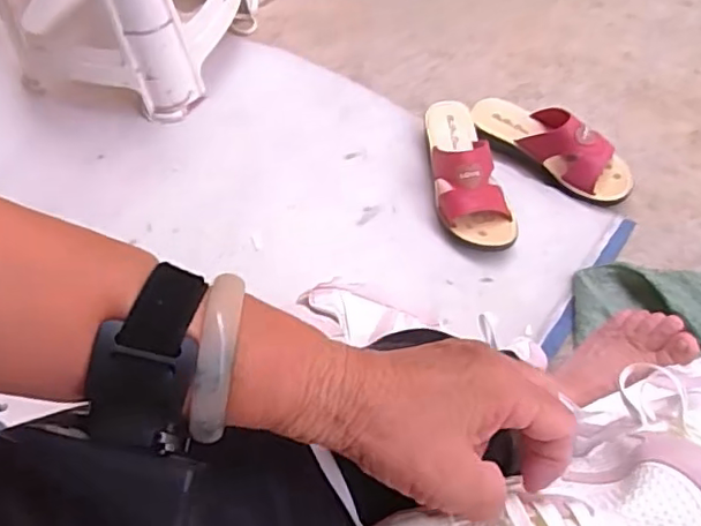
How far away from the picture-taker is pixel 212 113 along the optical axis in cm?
98.2

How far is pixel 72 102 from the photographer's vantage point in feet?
3.38

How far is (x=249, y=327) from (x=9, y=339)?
0.08 meters

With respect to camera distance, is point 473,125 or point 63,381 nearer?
point 63,381

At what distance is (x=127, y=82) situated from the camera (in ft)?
3.10

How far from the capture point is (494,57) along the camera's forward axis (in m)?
1.01

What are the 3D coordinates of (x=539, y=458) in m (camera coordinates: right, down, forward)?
(0.084, 0.087, 0.303)

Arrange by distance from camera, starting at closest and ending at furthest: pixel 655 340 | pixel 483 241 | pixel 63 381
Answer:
1. pixel 63 381
2. pixel 655 340
3. pixel 483 241

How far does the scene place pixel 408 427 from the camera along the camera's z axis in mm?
260

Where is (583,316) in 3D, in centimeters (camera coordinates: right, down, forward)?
(27.1, 6.2, 79.0)

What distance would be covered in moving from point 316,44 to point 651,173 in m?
0.52

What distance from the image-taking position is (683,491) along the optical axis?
0.32 metres

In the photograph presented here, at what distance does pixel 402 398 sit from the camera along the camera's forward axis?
0.27 meters

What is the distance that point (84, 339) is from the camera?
9.60 inches

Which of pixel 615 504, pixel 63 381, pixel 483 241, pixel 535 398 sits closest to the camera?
pixel 63 381

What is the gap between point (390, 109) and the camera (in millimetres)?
956

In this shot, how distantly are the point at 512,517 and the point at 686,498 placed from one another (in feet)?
0.28

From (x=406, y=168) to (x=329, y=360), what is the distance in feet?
2.18

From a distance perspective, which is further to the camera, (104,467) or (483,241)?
(483,241)

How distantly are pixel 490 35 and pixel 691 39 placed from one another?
0.31 m

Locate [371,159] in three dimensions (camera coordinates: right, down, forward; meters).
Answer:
(0.029, -0.138, 0.918)

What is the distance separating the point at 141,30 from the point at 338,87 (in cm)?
27.3
